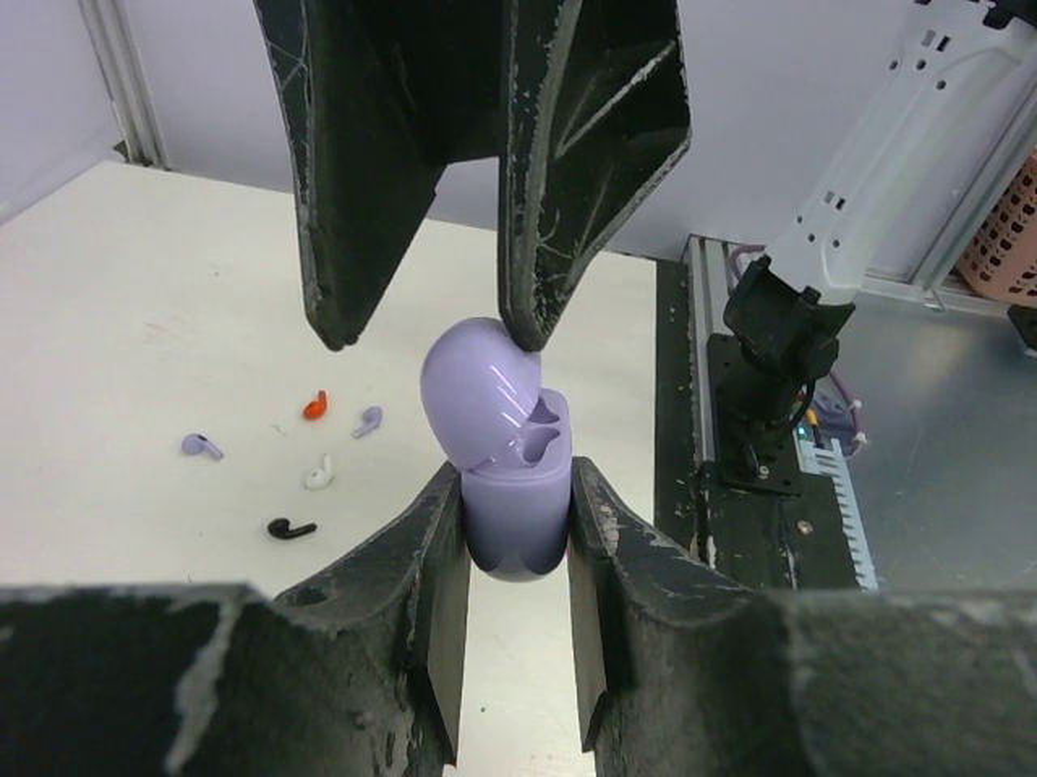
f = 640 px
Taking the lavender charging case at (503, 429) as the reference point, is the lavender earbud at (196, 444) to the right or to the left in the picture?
left
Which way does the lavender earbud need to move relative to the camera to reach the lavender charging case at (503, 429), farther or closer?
closer
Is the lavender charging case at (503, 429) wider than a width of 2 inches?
nope
